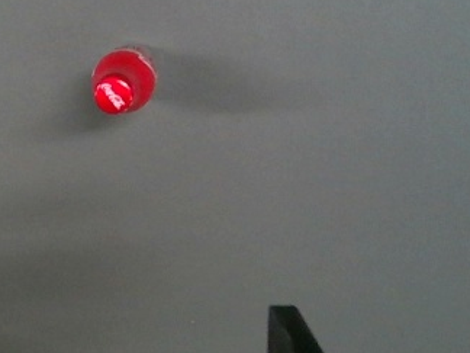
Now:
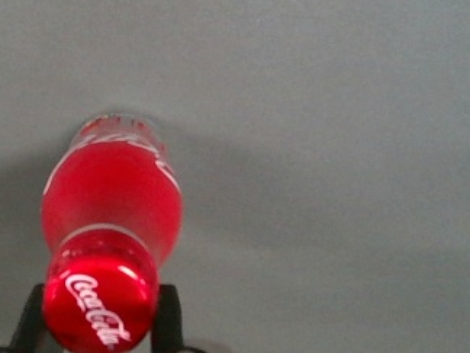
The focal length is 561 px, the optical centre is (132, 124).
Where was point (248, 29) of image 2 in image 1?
out of view
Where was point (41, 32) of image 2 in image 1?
[78, 9]
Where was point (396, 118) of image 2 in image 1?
[278, 31]
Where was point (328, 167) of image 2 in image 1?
[243, 63]
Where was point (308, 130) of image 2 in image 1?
[229, 43]
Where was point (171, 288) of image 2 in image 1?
on the gripper
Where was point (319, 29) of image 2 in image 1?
out of view
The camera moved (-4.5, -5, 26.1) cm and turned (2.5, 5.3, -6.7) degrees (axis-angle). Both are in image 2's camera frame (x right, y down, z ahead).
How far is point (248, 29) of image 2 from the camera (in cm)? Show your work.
In image 1: out of view, so can't triangulate
Depth ≈ 30.0 cm
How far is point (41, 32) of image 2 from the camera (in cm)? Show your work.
In image 1: (78, 9)
Lens distortion: small
With the camera's turn undone = (78, 9) rotated by (-2.5, -5.3, 6.7) degrees = (38, 24)
Disparity in y = 24 − 32 = -8 px, too small to triangulate
Depth ≈ 29.8 cm
